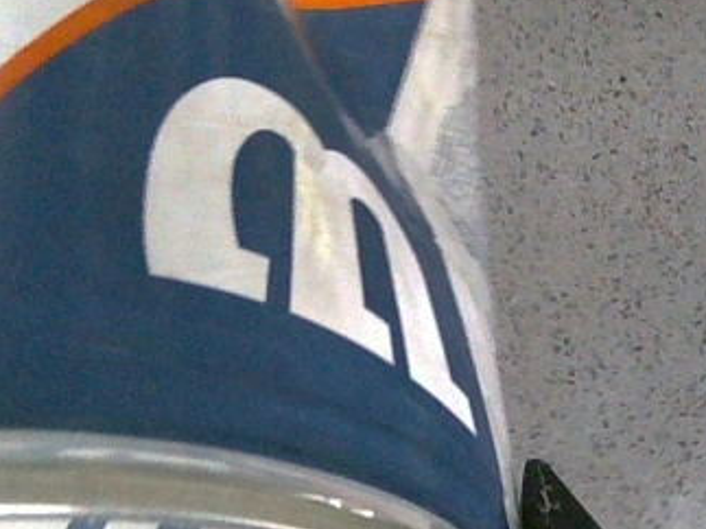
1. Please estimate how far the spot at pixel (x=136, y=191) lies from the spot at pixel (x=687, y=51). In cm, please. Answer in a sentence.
The estimated distance from the spot at pixel (x=687, y=51) to the spot at pixel (x=136, y=191) is 27.3 cm.
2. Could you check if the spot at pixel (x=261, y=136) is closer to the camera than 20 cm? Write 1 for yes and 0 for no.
1
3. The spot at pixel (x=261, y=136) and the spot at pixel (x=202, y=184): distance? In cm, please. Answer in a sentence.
The direct distance between the spot at pixel (x=261, y=136) and the spot at pixel (x=202, y=184) works out to 1.0 cm.
